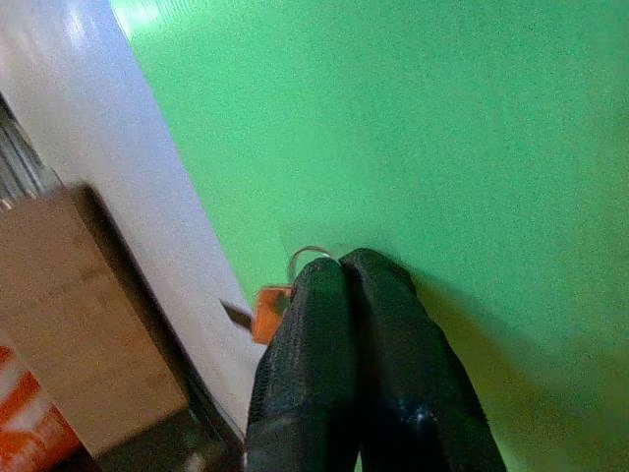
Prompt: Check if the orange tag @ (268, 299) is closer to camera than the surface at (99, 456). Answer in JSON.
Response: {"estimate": true}

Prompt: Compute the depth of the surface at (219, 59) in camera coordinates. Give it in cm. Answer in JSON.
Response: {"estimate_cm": 10.8}

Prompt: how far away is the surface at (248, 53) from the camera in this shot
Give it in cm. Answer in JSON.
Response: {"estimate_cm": 9.7}

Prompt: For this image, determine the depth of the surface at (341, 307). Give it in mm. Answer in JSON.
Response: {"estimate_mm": 75}

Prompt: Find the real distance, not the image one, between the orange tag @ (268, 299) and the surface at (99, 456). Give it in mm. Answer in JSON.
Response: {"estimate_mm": 714}

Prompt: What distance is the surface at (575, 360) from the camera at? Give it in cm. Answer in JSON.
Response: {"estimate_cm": 7.1}

